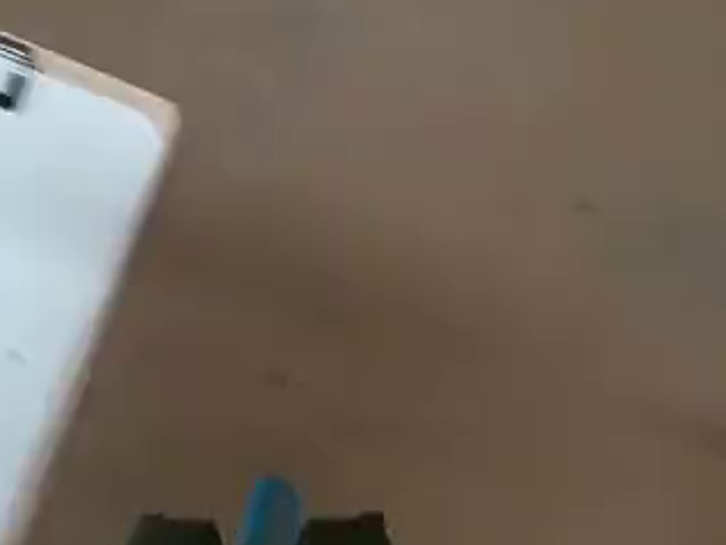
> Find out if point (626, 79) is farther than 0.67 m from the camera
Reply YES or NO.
NO
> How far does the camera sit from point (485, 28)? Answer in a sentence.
In camera coordinates, point (485, 28) has a depth of 0.386 m.
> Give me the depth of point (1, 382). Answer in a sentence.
The camera's distance to point (1, 382) comes out to 0.393 m.
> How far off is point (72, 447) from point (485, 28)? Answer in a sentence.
Measured in 3D, the distance from point (485, 28) to point (72, 447) is 0.265 m.
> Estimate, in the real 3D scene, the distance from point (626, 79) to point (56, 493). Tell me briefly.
Straight-line distance, point (626, 79) to point (56, 493): 0.321 m.
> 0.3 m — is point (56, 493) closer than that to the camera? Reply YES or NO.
NO
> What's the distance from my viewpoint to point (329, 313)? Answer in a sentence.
The distance between the lens and point (329, 313) is 0.405 m.
